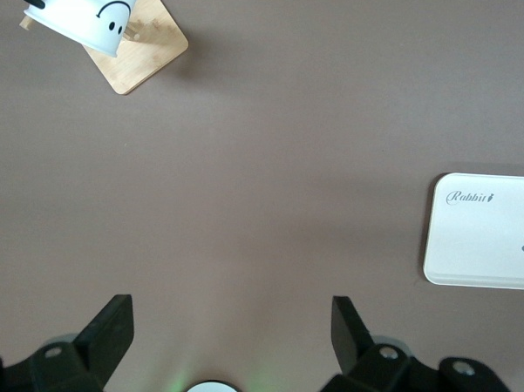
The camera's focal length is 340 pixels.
Input: Would moving the gripper 280 millimetres in its pointing direction leave it still before the cup at (x=89, y=12)? Write 1 for yes and 0 for no.
Output: 0
Input: How far to the left or right of where the gripper is pointing is the cup at (x=89, y=12)? Roughly is fine. Don't use digits.
Output: Left by one hundred forty-eight millimetres
Input: Seen from my wrist camera, is the cup at (x=89, y=12) above or below my line, and how far? Roughly is fine. Don't use digits.
Output: Up by two hundred fifteen millimetres
